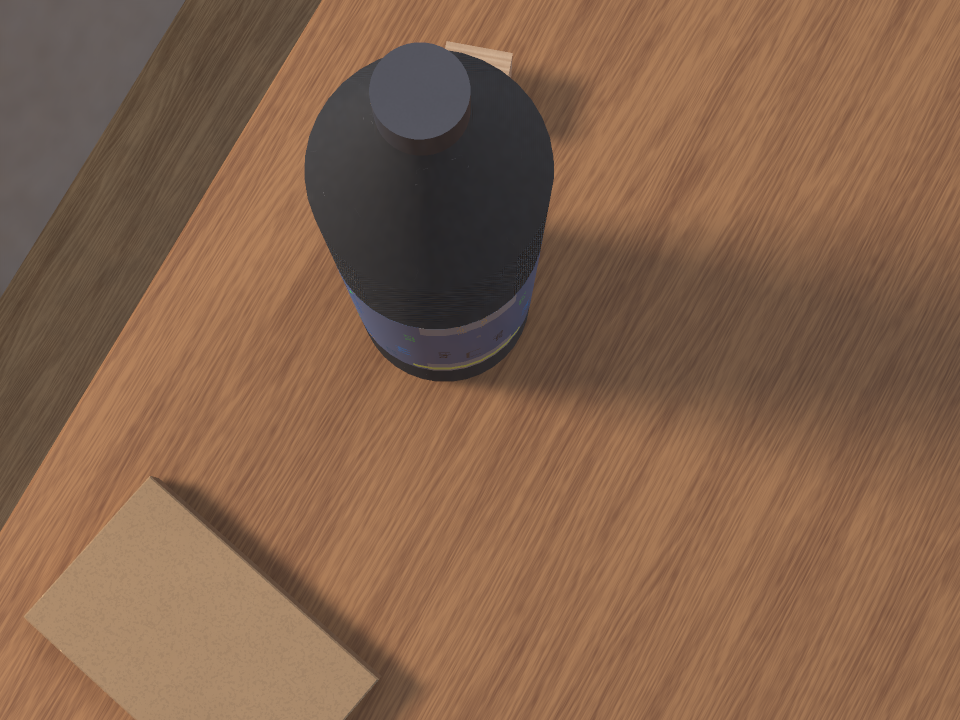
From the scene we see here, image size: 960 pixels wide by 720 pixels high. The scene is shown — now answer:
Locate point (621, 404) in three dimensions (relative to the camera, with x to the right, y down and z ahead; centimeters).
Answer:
(7.3, 2.3, 70.4)

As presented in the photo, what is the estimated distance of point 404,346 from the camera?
0.613 meters

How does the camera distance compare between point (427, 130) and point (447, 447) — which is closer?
point (427, 130)

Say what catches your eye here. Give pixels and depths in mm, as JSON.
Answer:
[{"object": "bottle", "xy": [433, 205], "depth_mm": 442}]

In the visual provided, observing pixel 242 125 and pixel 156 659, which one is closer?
pixel 156 659

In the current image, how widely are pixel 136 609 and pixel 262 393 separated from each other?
124 millimetres

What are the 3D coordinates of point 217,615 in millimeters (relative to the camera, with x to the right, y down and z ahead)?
(-128, 124, 667)

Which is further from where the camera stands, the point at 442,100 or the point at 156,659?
the point at 156,659

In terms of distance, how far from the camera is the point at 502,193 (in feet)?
1.493

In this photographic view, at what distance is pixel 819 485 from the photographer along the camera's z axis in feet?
2.291

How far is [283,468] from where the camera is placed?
0.699 m

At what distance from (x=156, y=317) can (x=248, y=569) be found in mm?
142

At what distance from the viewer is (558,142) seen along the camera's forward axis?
726 millimetres

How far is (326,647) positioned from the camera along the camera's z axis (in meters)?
0.665

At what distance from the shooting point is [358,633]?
68.7 centimetres

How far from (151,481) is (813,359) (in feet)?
1.119

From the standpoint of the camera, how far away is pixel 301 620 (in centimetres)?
66.7

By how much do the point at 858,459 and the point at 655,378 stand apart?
11.1 centimetres
